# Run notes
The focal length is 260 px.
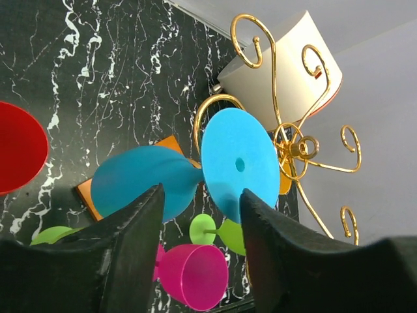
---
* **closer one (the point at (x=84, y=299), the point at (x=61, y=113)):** The point at (x=84, y=299)
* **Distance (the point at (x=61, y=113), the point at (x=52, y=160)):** 3 inches
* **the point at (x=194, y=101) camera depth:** 24 inches
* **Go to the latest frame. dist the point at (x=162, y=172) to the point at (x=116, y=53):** 15 inches
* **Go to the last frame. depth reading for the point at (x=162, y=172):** 8 inches
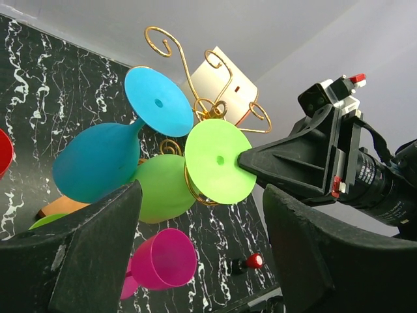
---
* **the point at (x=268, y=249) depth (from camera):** 33 inches
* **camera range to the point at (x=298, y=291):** 4 inches
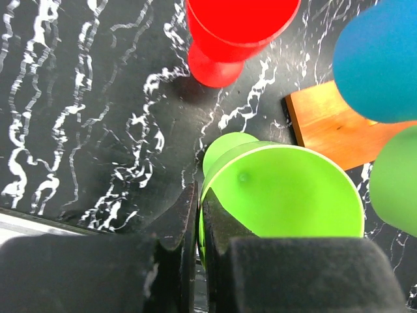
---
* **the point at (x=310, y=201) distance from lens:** 6 inches
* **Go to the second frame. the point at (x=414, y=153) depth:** 9 inches
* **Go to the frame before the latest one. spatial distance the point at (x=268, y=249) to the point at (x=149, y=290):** 18 inches
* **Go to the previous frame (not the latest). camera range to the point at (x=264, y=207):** 6 inches
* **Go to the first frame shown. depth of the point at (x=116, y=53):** 19 inches
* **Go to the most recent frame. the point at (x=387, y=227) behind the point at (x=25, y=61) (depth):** 2 inches
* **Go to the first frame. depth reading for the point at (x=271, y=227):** 3 inches
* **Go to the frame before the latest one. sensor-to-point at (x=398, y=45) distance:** 27 inches
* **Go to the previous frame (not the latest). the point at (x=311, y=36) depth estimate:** 35 inches
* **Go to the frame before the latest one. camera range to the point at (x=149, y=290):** 19 inches
